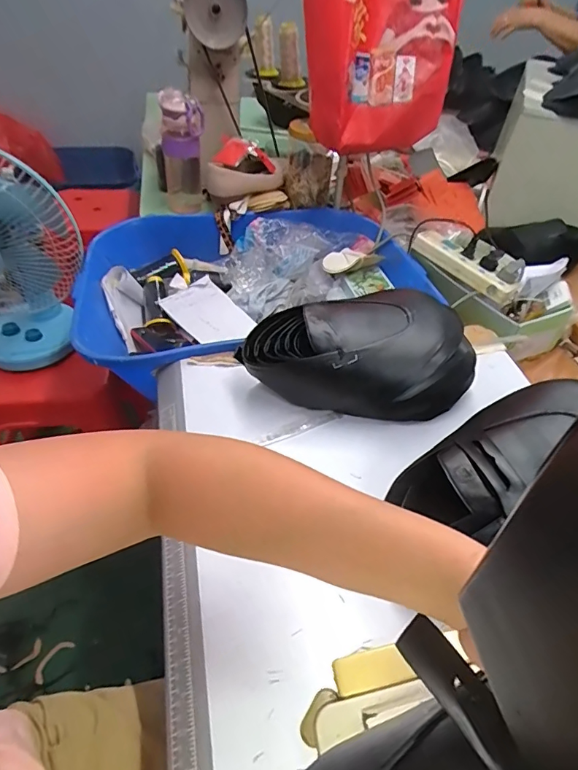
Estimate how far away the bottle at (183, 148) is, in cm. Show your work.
Opposite edges: (179, 90), (185, 193)
True size ~ 21.7 cm
Size in pixels = sqrt((185 - 179)**2 + (193 - 90)**2) = 103 px
Focal length ~ 460 px
Depth = focal length * true size / size in pixels = 460 * 21.7 / 103 = 96.9 cm
